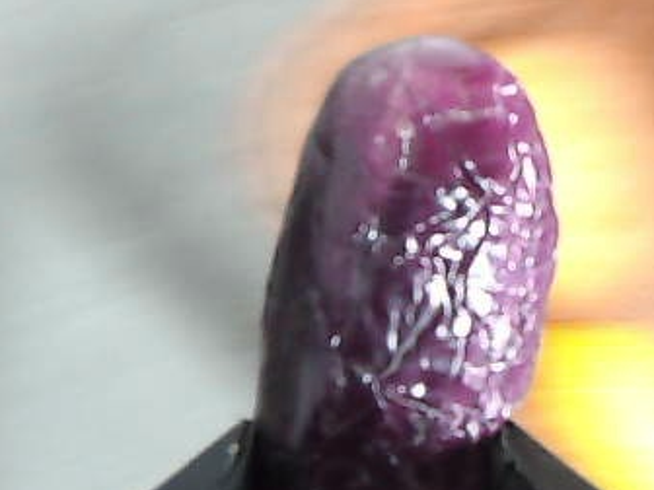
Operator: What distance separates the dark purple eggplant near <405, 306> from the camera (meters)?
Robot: Looks like 0.110 m.
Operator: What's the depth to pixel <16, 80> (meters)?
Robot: It's roughly 0.361 m from the lens.
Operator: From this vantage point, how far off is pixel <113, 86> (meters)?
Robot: Close to 0.374 m.
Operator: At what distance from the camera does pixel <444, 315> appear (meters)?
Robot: Estimated at 0.112 m.
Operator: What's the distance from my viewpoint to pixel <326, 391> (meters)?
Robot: It's about 0.112 m away.
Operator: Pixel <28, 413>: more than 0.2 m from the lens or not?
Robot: Yep.
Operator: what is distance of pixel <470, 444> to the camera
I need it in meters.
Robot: Roughly 0.114 m from the viewpoint.
